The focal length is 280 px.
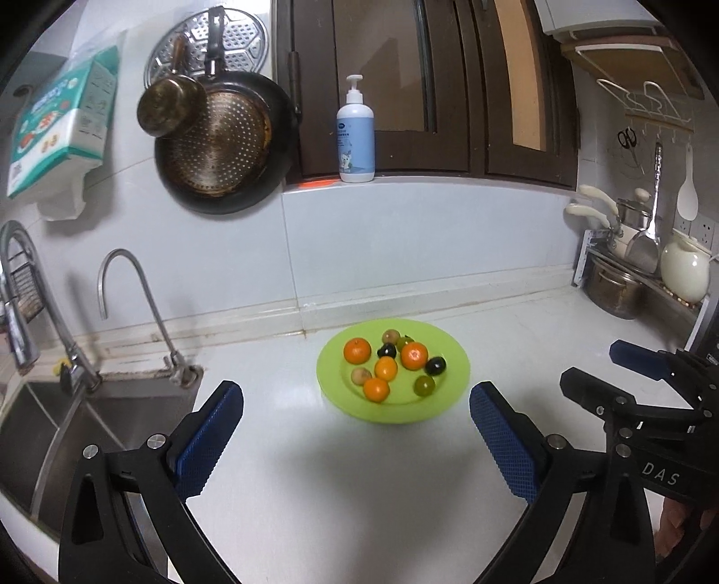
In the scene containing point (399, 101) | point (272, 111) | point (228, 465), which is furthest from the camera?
point (399, 101)

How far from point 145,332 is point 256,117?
1.453ft

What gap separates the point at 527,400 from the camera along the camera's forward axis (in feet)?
1.035

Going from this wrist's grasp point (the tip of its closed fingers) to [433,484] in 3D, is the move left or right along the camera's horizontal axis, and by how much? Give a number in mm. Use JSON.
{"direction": "right", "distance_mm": 81}

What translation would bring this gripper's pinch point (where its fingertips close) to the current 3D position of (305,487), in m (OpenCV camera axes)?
(-0.054, 0.159, 0.114)

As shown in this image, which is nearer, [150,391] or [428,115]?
[150,391]

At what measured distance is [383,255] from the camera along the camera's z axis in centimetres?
47.2

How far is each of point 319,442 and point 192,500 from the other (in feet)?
0.575

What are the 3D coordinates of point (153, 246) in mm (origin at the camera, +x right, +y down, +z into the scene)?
(-348, -100, 372)

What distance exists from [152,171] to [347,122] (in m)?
0.321

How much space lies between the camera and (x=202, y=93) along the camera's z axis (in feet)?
0.788

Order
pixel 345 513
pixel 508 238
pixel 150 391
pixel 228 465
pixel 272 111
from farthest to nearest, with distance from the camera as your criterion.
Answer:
1. pixel 508 238
2. pixel 150 391
3. pixel 272 111
4. pixel 228 465
5. pixel 345 513

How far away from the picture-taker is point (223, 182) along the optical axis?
0.323 meters

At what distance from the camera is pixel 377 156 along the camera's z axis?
0.448 meters

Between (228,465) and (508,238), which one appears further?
(508,238)

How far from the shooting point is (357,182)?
0.415 m

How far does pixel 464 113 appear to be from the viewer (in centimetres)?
42.3

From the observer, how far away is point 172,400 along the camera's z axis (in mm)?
362

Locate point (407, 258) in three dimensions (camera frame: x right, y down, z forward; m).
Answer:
(0.091, -0.083, 0.484)

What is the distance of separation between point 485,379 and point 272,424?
30.4cm

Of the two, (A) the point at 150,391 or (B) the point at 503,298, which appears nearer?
(A) the point at 150,391

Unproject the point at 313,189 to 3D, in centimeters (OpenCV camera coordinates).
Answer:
(-6.5, -17.7, 39.5)

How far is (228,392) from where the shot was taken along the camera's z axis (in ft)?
0.321

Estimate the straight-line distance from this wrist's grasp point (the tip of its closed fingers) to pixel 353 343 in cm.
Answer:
27.2

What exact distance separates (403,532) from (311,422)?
0.177m

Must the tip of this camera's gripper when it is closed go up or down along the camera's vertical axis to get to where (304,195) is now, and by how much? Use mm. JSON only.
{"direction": "up", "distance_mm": 202}

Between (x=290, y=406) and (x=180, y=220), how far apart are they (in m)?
0.336
